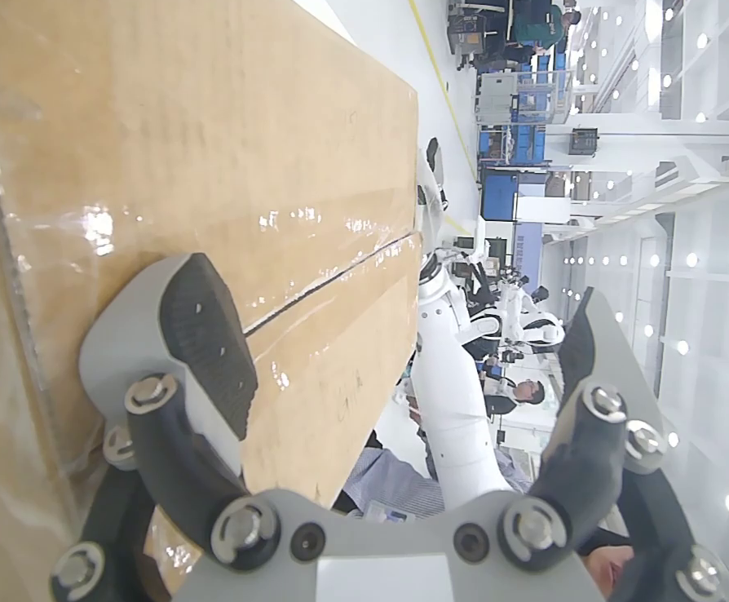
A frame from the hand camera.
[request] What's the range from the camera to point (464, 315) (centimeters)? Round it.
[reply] Maybe 50 cm.
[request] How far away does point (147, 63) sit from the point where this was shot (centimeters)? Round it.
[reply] 9 cm or so.
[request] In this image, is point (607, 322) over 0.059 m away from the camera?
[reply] yep
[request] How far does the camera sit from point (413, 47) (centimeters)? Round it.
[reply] The camera is 307 cm from point (413, 47).
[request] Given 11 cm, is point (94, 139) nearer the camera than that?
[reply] yep
